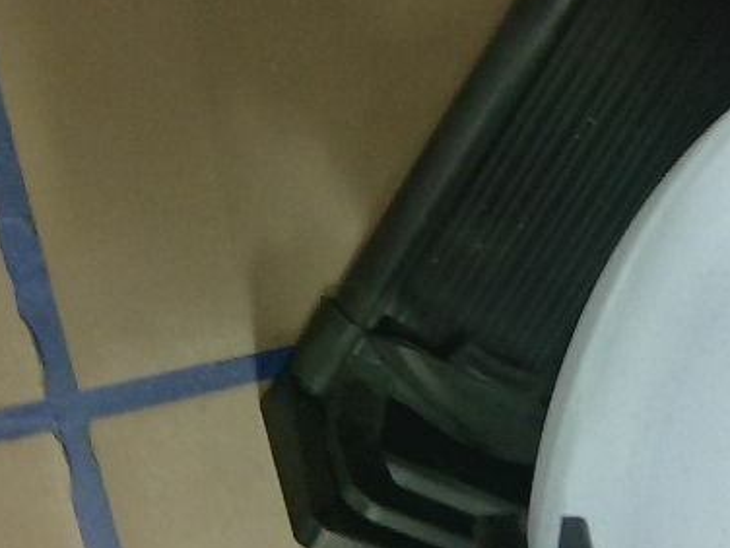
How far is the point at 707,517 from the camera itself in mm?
182

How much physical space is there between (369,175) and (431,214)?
0.073ft

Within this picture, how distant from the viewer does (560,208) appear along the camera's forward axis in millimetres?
268

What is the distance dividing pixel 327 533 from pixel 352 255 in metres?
0.090

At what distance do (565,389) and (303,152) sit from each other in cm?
13.1

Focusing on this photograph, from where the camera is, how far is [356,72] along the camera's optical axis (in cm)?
25.6

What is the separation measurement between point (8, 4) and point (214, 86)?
0.053 m

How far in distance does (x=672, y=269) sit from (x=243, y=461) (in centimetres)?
16.4

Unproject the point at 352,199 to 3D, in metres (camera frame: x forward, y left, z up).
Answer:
(0.267, 0.004, 0.022)

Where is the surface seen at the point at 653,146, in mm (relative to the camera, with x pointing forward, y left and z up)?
(269, -88, 39)

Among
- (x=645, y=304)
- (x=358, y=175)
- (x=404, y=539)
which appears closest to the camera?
(x=645, y=304)

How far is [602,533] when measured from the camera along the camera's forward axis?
0.172 meters

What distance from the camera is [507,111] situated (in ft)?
0.841

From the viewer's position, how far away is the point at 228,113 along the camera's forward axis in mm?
252

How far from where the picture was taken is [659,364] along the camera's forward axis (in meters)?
0.174

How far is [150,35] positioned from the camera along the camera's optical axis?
242mm

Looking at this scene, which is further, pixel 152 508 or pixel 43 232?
pixel 152 508

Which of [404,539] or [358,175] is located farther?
[358,175]

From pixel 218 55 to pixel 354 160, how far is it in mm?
47

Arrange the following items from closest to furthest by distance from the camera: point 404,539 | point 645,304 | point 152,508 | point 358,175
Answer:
point 645,304
point 404,539
point 358,175
point 152,508

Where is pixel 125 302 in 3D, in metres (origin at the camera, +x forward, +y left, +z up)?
(0.262, 0.067, -0.008)

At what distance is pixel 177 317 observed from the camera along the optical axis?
26.7 centimetres

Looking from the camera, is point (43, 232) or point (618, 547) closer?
point (618, 547)
